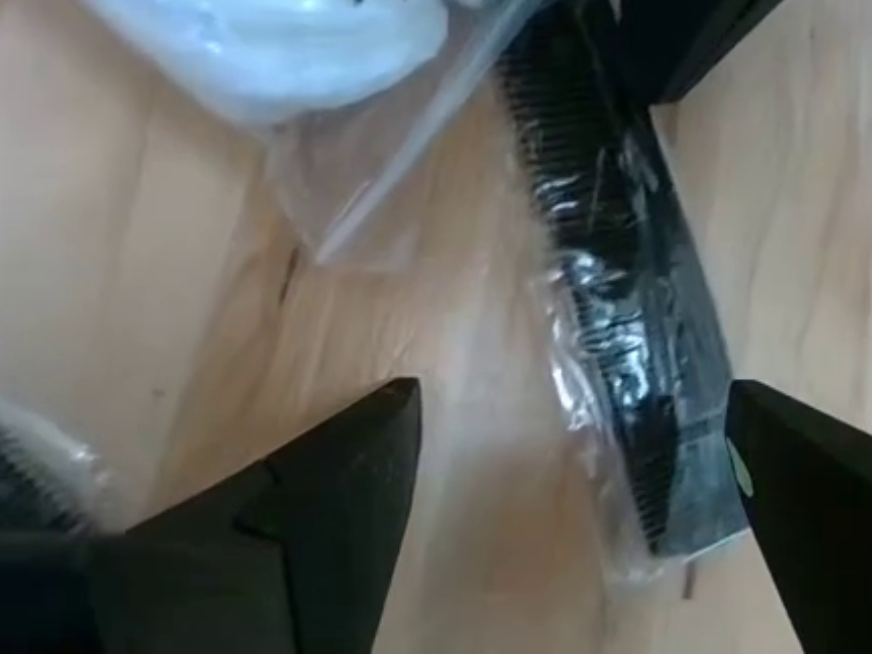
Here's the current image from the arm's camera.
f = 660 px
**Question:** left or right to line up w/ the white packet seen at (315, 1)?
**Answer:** Left.

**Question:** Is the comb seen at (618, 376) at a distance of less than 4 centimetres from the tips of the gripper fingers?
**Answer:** Yes.

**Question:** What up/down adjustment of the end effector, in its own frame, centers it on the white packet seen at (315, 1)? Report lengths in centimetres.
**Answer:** 6.2 centimetres up.

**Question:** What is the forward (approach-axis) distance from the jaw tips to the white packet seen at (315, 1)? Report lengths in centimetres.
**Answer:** About 1.2 centimetres.

